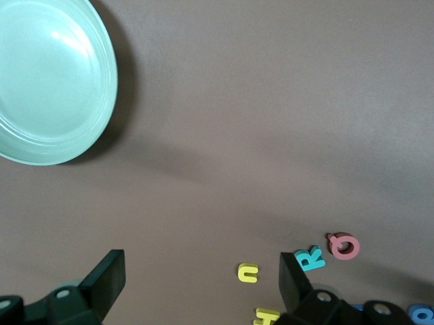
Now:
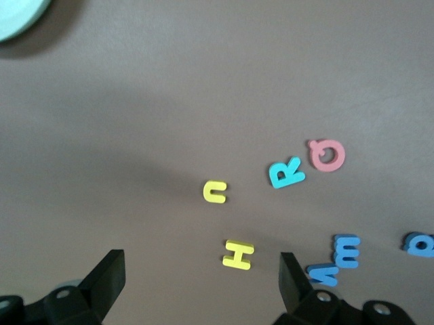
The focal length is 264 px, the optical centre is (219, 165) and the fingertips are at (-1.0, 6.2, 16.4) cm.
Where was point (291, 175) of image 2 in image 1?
[314, 263]
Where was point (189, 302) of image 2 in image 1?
out of view
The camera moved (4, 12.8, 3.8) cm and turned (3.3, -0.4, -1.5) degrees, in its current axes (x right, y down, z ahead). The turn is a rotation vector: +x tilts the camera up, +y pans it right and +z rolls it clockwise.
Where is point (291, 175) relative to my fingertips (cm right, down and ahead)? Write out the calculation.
Match in image 1: (314, 263)
Lens distortion: small
Corrected for the turn = (314, 263) rotated by (-3.3, 0.4, 1.5) degrees = (316, 284)
Disparity in y = 284 - 175 = 109 px
Pixels from centre = 284 - 165 = 119 px
Depth = (focal length * move down - pixels from centre * move ahead) / disparity = (264 * 12.8 - 119 * 3.8) / 109 = (3379.2 - 452.2) / 109 = 2927 / 109 = 26.9 cm
Right of the camera ≈ 7.5 cm
Down from the camera ≈ 1.1 cm
From the fingertips = (right, down, depth) - fingertips = (7.5, 1.1, 26.9) - (-1.0, 6.2, 16.4) = (8.5, -5.1, 10.5) cm
Between the fingers? no
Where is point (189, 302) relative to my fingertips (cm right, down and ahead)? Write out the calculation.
Match in image 1: out of view, so can't triangulate
Depth by eye ≈ 32.2 cm
Right of the camera ≈ -3.6 cm
Down from the camera ≈ 16.9 cm
From the fingertips = (right, down, depth) - fingertips = (-3.6, 16.9, 32.2) - (-1.0, 6.2, 16.4) = (-2.6, 10.7, 15.8) cm
Between the fingers? no
